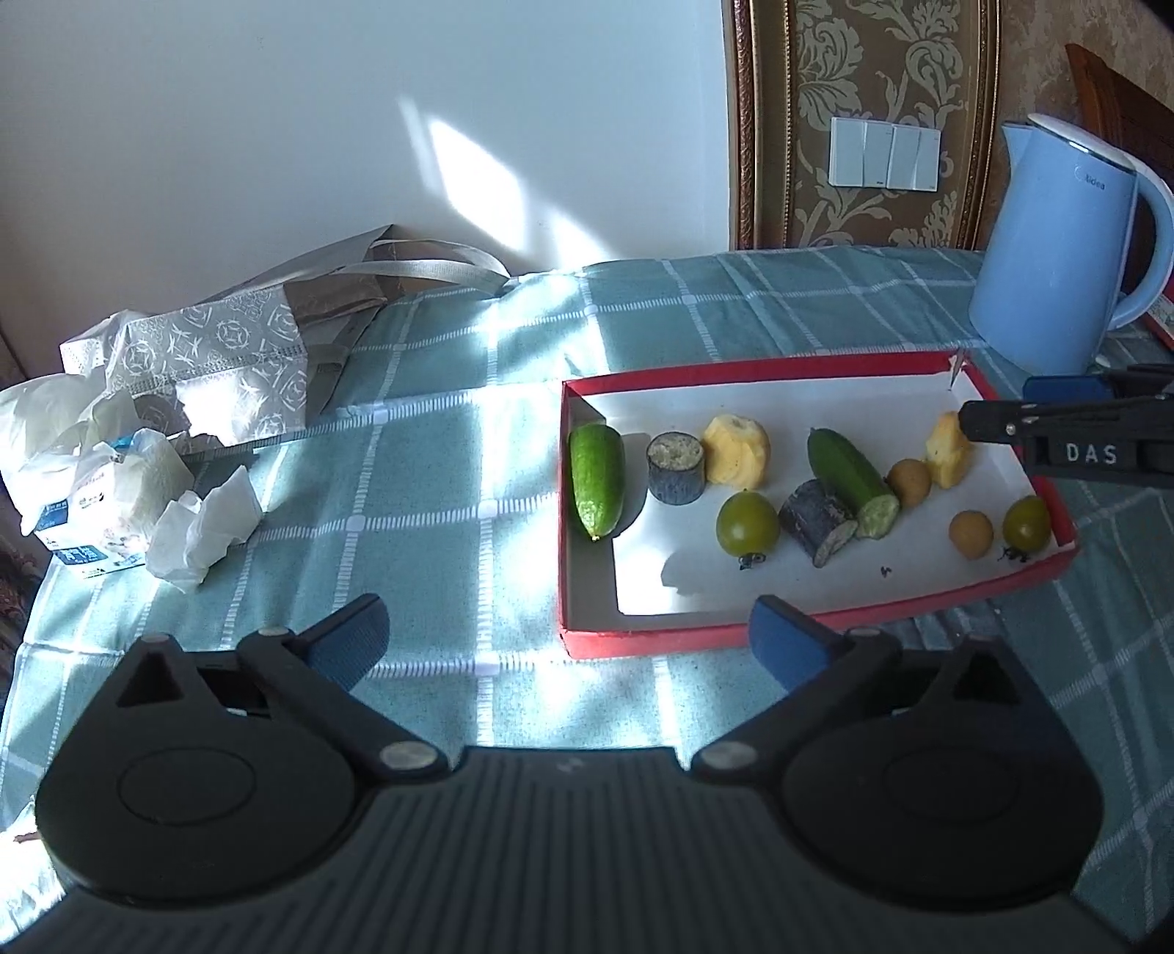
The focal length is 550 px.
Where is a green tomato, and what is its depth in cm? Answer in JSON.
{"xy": [748, 521], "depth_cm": 27.3}
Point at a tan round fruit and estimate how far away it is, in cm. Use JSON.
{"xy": [972, 534], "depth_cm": 25.1}
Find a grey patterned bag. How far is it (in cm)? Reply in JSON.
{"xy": [242, 365], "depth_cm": 39.5}
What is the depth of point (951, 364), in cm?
34.4
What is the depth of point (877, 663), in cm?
8.0
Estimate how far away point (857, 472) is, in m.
0.282
